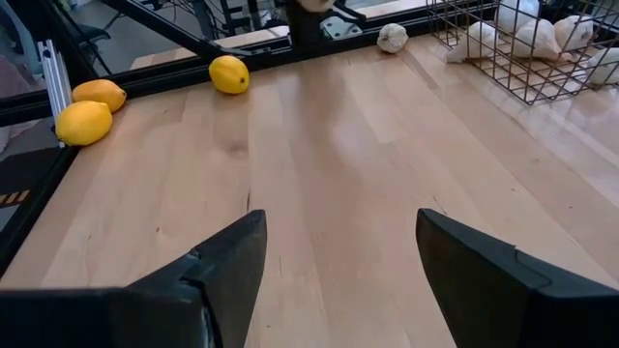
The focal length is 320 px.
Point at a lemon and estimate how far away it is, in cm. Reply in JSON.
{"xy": [84, 120], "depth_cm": 39.6}
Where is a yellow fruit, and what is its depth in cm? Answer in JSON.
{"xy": [228, 72], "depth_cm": 43.9}
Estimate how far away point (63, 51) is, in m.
0.443
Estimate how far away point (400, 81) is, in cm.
42.1
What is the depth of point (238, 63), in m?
0.446
